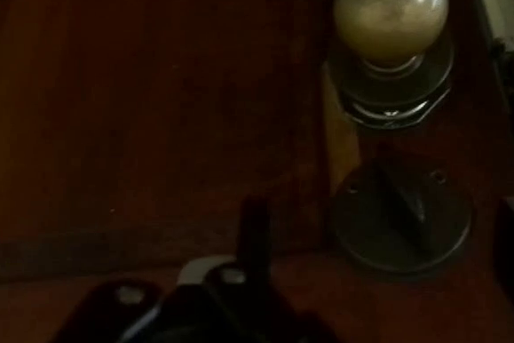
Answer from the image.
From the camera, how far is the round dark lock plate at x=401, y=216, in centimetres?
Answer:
The z-distance from the camera to the round dark lock plate at x=401, y=216 is 29.4 centimetres.
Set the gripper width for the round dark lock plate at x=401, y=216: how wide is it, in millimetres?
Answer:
A gripper closing on the round dark lock plate at x=401, y=216 needs an opening of about 63 millimetres.
